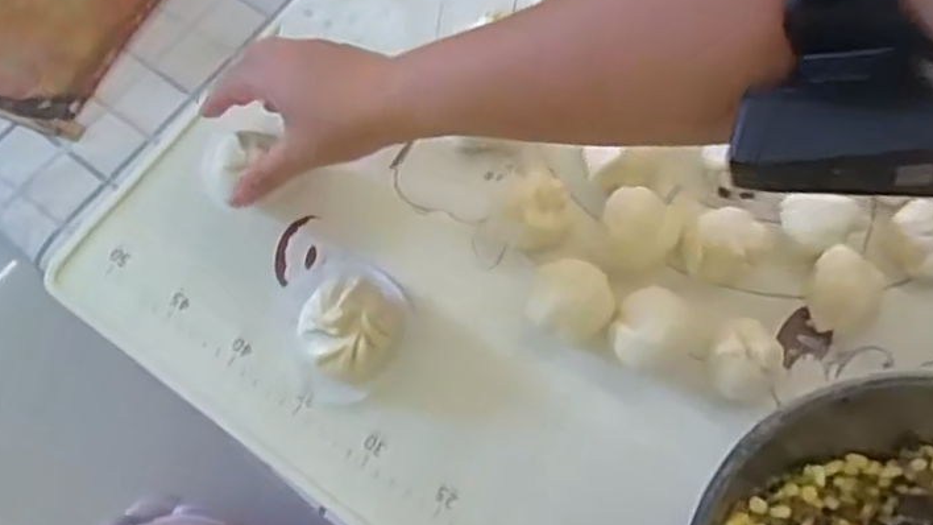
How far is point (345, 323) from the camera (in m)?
0.472
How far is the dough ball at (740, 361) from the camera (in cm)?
47.8
